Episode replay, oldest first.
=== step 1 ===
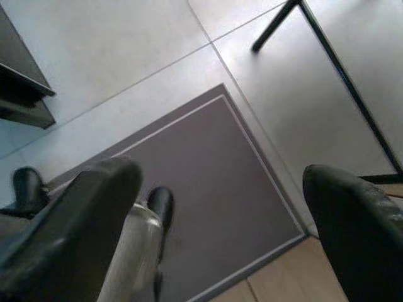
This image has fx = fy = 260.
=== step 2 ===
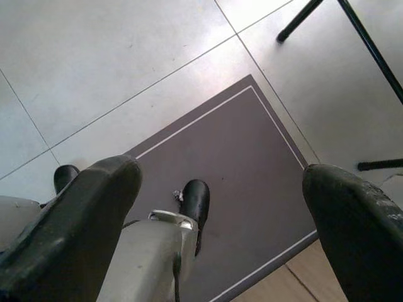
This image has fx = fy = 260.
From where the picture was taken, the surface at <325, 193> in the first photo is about eighty-five millimetres away.
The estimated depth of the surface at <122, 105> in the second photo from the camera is six hundred sixty-three millimetres.
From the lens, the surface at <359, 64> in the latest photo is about six hundred sixty-six millimetres away.
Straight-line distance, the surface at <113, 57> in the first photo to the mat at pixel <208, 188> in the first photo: four hundred twenty-seven millimetres.
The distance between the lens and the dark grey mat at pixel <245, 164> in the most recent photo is six hundred sixty-five millimetres.
